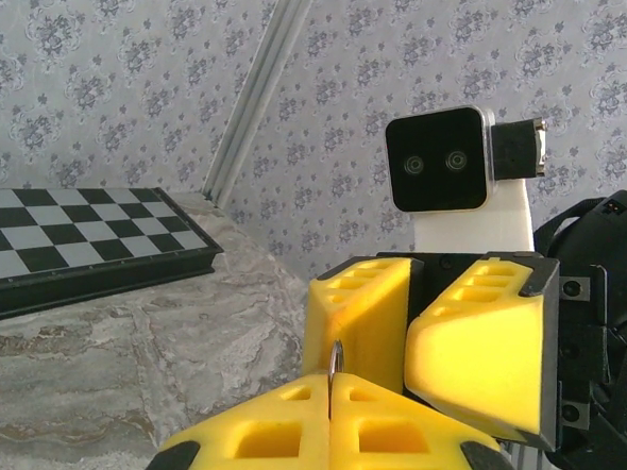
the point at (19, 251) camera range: 45 cm
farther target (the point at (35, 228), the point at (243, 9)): the point at (243, 9)
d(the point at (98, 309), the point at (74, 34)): 35 cm
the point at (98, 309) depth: 49 cm
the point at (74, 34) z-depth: 53 cm
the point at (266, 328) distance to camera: 60 cm
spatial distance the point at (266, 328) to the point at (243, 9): 53 cm
